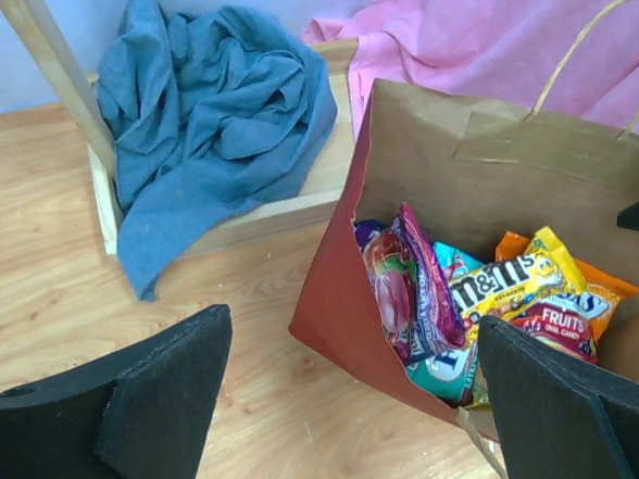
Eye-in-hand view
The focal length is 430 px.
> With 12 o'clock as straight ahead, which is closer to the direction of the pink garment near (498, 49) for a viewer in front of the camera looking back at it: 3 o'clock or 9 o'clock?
9 o'clock
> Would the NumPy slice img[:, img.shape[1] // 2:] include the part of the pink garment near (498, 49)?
yes
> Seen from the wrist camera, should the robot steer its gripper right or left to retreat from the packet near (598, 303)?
left
